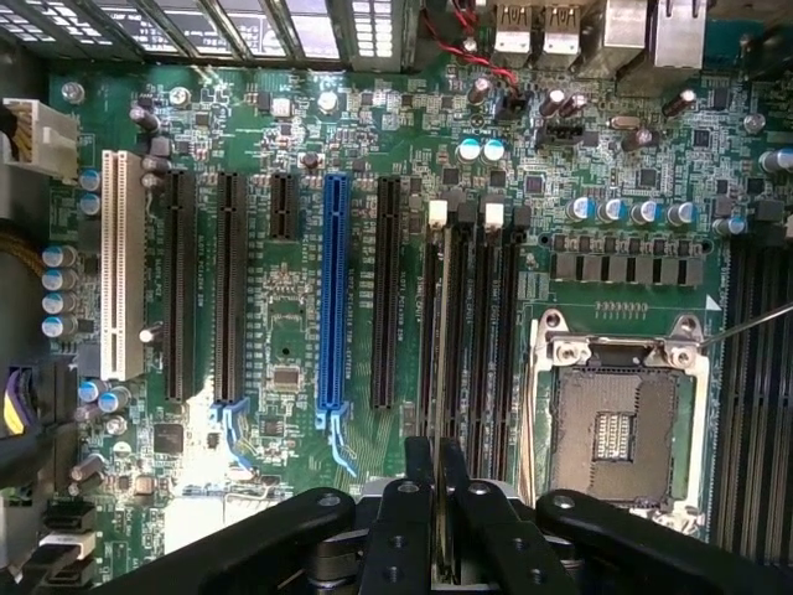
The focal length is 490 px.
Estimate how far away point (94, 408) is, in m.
0.190
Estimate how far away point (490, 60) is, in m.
0.185
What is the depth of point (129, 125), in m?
0.192
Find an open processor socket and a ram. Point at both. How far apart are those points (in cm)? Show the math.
Open processor socket: at (617, 428), depth: about 19.9 cm
Ram: at (438, 371), depth: about 19.5 cm
Difference in the image plane: about 7.8 cm
Depth difference = 19.9 - 19.5 = 0.4 cm
Straight-line distance = sqrt(difference in the image plane^2 + depth difference^2) = sqrt(7.8^2 + 0.4^2) = 7.8 cm
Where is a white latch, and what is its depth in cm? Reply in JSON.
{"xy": [438, 213], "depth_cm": 17.7}
